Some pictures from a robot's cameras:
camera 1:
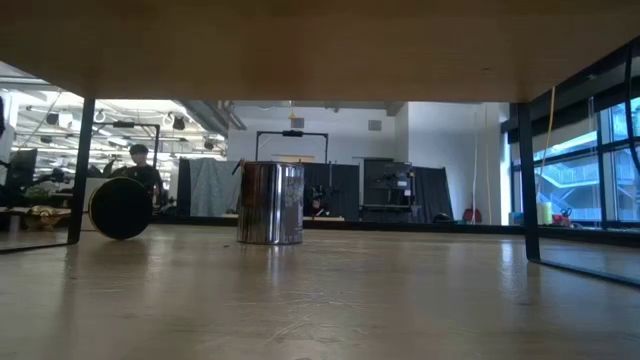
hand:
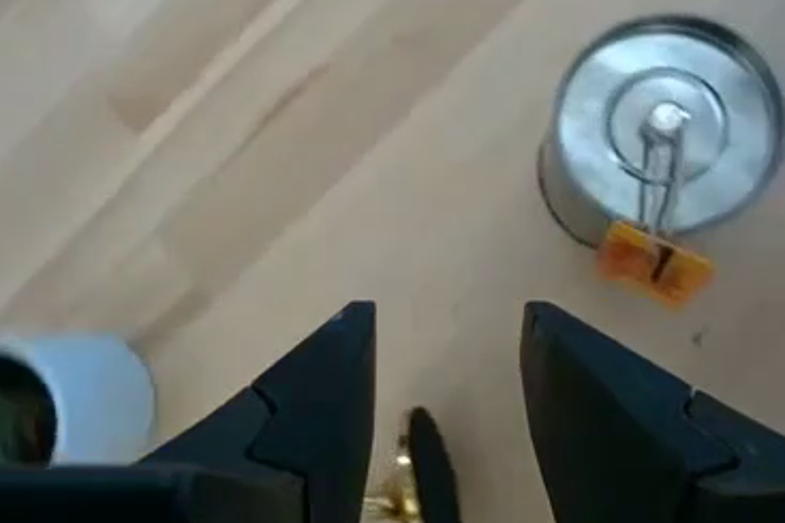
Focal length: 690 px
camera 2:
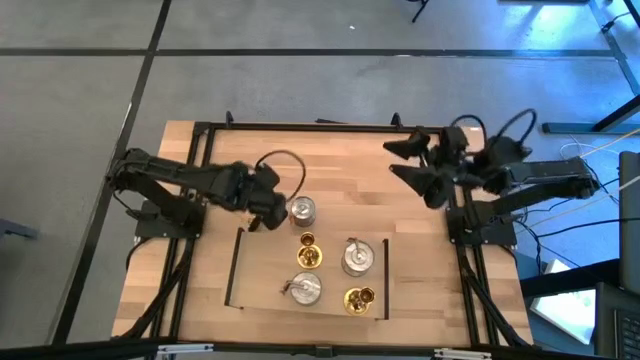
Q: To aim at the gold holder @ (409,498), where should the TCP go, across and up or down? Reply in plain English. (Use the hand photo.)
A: Needs 1 millimetre to the left and 135 millimetres down to point at the gold holder @ (409,498).
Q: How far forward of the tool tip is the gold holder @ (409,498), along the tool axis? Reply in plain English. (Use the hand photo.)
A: About 111 millimetres, forward only.
